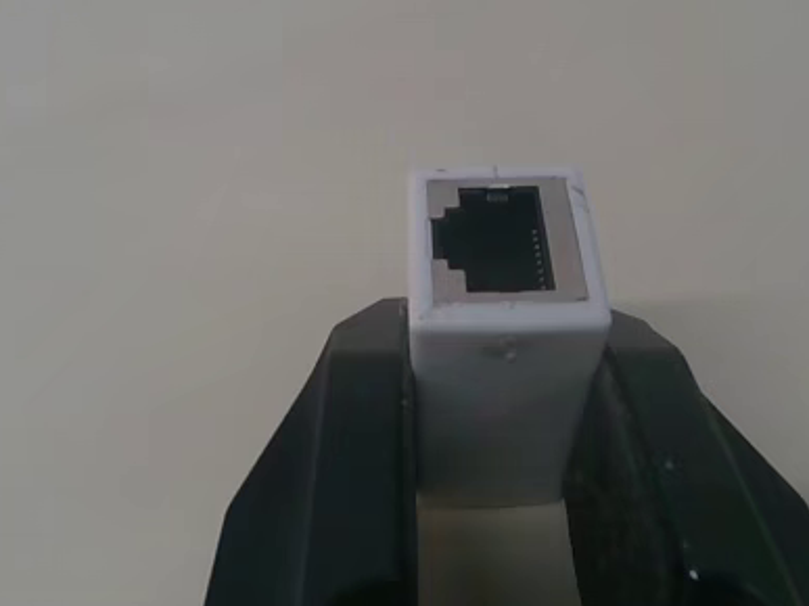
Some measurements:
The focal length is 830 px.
Can I get the width of the white coupler at (509, 310)? Answer in a sentence.
From the image, the width of the white coupler at (509, 310) is estimated at 1.7 cm.
Give the true size of the white coupler at (509, 310) along its longest axis. Answer in a sentence.
Judging from the image, the white coupler at (509, 310) is about 3.6 cm long.
What's the z-distance of the white coupler at (509, 310) from the camera? Answer in a sentence.
The camera sees the white coupler at (509, 310) at a depth of 7.3 cm.
